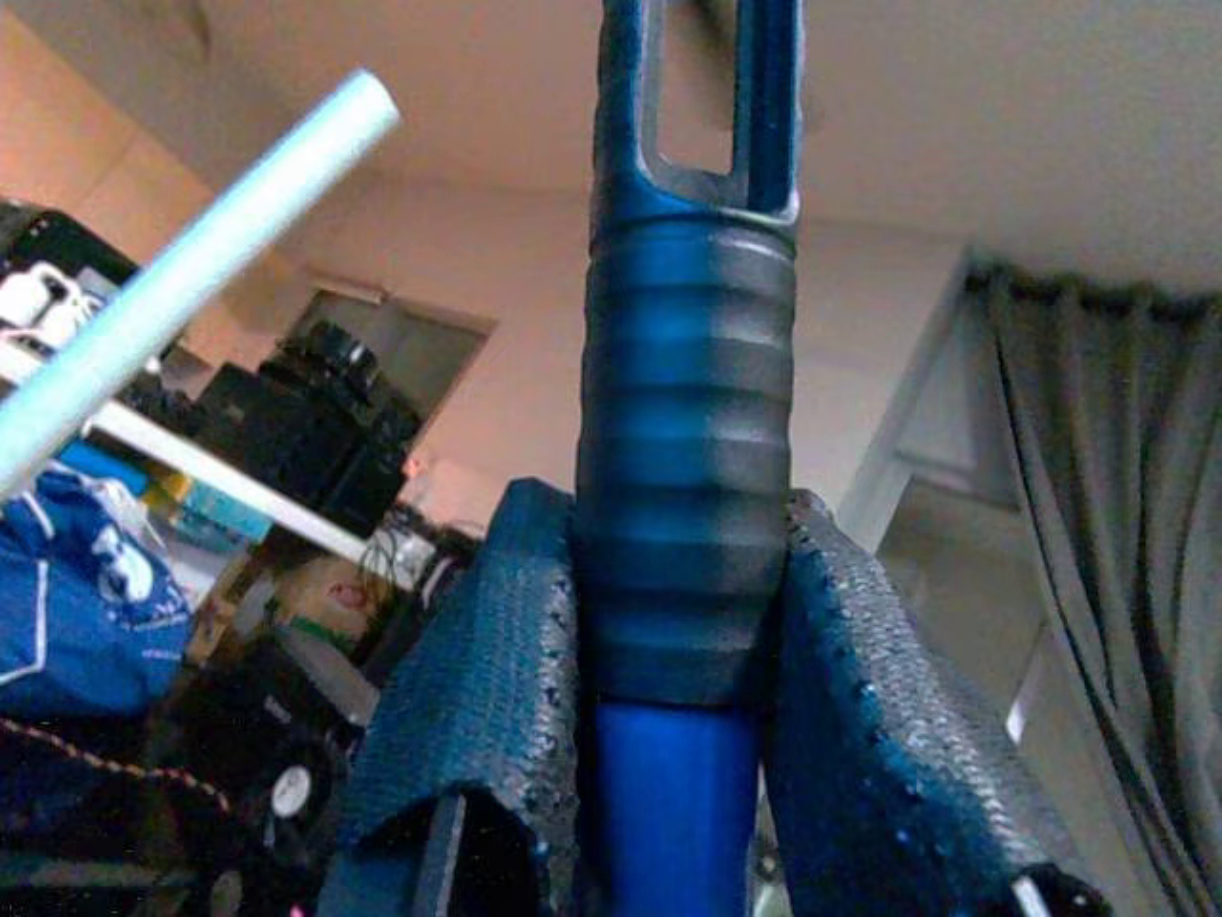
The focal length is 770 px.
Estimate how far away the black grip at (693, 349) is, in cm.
8.3
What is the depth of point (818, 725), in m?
0.067
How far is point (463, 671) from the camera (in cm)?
6.2
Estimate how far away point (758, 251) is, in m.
0.079
